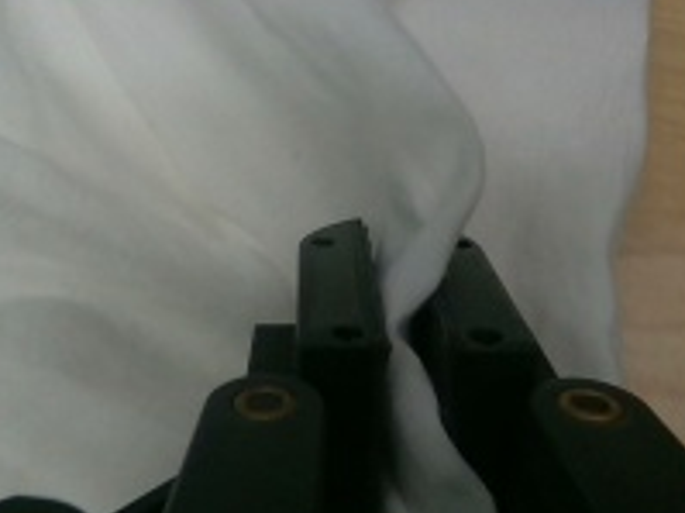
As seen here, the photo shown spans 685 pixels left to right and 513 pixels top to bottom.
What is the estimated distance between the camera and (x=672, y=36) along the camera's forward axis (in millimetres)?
134

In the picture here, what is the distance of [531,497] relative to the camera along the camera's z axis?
7.2 centimetres

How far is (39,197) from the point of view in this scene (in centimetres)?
13.9

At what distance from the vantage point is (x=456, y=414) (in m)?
0.080

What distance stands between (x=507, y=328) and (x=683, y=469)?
0.076ft

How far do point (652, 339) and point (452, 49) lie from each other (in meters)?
0.062

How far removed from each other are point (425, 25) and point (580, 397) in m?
0.091

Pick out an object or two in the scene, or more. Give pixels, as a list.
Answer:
- garment [12, 187]

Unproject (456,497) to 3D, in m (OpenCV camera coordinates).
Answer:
(0.012, 0.026, 0.080)

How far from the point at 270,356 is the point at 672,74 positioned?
0.088 metres

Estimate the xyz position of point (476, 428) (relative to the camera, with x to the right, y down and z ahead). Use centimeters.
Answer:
(1.4, 1.8, 8.0)

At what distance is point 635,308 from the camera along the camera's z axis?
11.5cm

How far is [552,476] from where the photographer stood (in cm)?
6.7

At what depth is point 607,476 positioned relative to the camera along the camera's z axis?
6.3 cm

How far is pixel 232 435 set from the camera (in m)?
0.067
